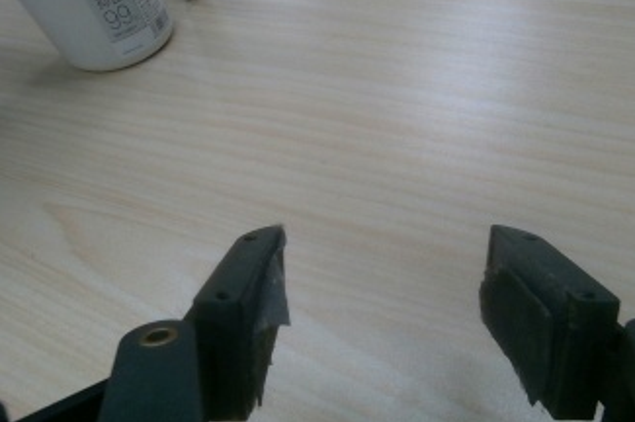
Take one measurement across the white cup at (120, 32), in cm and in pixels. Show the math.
Real size ~ 6.7 cm
Edge pixels: (45, 32), (170, 32)
Size in the image = 170 - 45 = 125 px
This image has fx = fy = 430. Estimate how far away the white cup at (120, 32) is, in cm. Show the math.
Distance from the camera = focal length * real size / size in the image = 430 * 6.7 / 125 = 23.0 cm
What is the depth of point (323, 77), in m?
0.225
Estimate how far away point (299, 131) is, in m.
0.203
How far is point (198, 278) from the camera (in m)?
0.162
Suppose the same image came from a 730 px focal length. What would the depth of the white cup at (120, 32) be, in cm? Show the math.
Distance from the camera = focal length * real size / size in the image = 730 * 6.7 / 125 = 39.1 cm
